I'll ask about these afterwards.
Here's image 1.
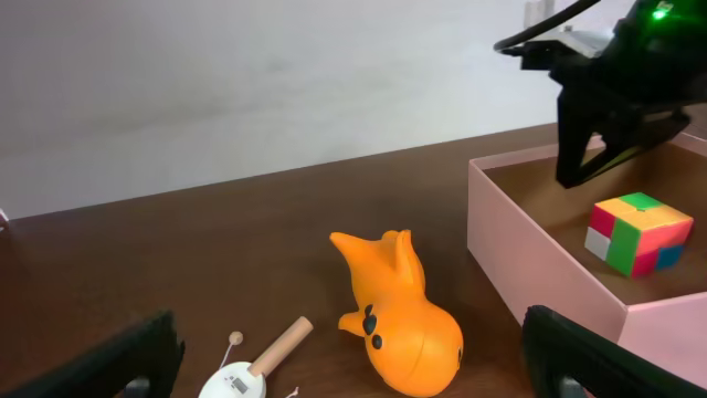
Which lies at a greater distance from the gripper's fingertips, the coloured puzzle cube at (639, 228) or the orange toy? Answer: The coloured puzzle cube.
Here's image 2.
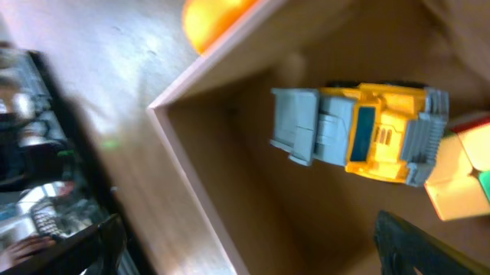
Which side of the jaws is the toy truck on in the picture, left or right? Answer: Right.
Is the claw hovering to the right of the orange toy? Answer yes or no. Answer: Yes.
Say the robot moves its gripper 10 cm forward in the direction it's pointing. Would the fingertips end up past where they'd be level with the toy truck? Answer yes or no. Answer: Yes.
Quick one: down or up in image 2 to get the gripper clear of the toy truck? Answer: Down.
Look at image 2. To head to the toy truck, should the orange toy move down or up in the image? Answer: Down.
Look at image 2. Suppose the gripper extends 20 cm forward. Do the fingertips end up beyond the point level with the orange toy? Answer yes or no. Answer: Yes.
